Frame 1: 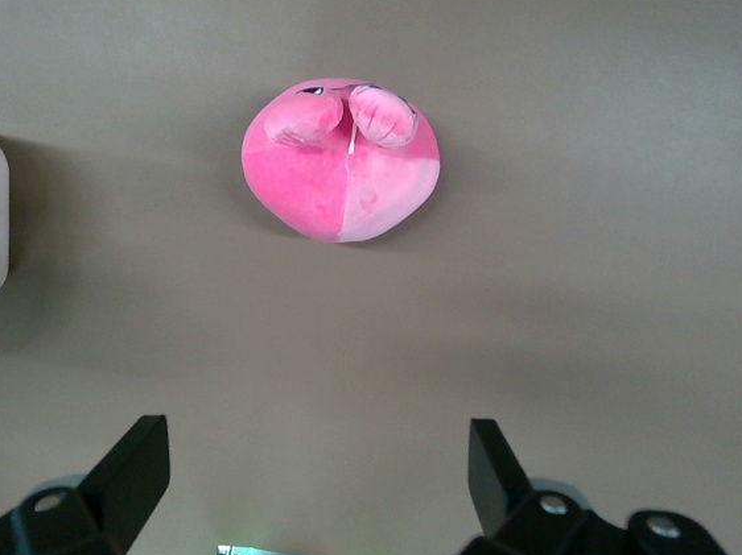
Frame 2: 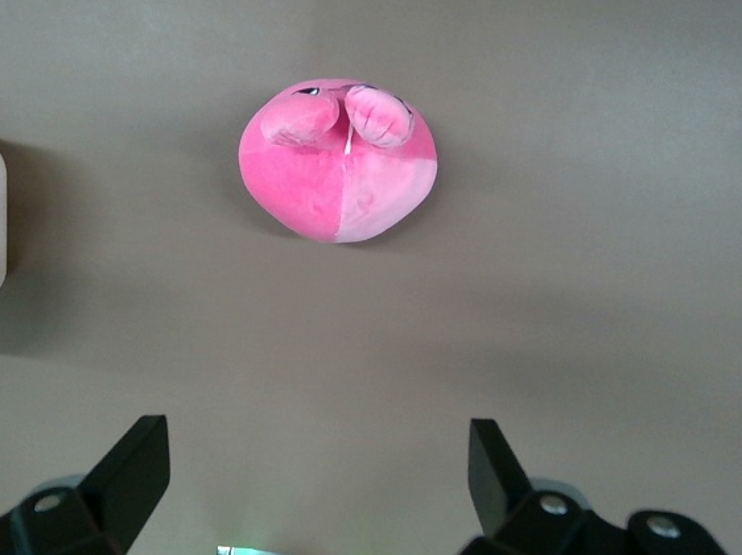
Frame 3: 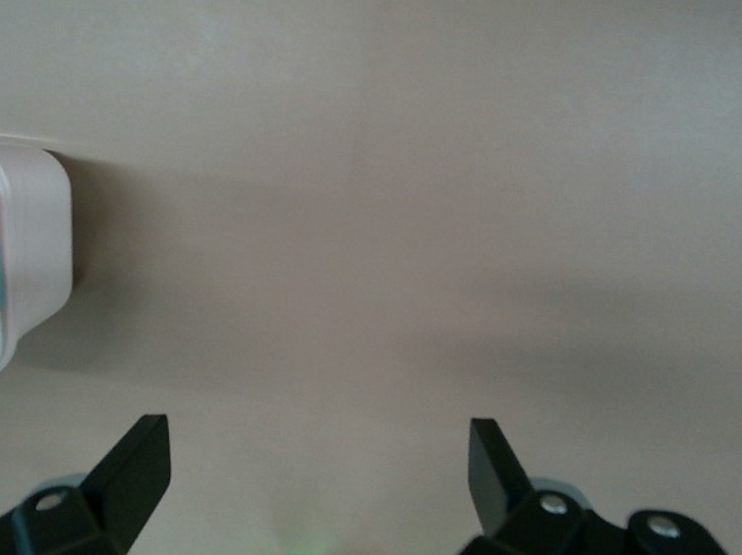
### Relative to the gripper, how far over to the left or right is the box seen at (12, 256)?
0.295m left, more or less.

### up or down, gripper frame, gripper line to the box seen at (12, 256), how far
The box seen at (12, 256) is 0.017m up.

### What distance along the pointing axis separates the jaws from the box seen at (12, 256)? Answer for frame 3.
Roughly 0.294m.

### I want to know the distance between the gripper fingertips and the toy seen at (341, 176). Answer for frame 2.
Distance is 0.280m.

